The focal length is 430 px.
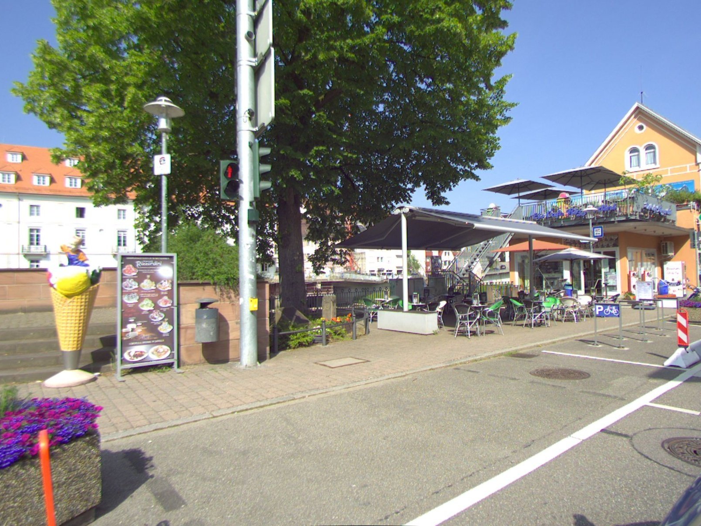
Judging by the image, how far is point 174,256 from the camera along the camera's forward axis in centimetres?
681

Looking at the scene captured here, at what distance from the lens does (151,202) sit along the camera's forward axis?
37.7ft

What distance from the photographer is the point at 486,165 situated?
1212 cm

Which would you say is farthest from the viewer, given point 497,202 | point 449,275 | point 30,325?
point 497,202

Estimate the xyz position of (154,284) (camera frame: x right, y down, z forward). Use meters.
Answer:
(-2.93, 0.31, 6.65)

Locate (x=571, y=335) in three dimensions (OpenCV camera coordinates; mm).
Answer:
(5131, 1623, 9956)

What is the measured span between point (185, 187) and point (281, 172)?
3.32 metres

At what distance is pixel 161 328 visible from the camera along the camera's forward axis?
6672mm

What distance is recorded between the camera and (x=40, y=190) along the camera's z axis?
53291mm

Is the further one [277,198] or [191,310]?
[277,198]

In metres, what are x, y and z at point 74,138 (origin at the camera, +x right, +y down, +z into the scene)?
(-4.61, -2.00, 7.42)

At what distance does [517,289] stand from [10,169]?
5948 centimetres

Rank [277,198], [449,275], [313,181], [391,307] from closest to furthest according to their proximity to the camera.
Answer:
[313,181] → [277,198] → [391,307] → [449,275]

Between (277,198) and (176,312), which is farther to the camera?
(277,198)

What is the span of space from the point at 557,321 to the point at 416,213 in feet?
19.6

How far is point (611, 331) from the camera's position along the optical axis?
36.5ft

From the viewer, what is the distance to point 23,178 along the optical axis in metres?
54.2

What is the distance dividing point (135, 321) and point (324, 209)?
8798 mm

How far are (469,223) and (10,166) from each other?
63.9 meters

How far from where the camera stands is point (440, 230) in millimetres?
14984

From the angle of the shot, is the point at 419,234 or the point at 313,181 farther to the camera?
the point at 419,234

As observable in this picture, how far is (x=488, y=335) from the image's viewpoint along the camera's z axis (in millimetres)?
10479

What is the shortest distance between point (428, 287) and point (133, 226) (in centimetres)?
1010
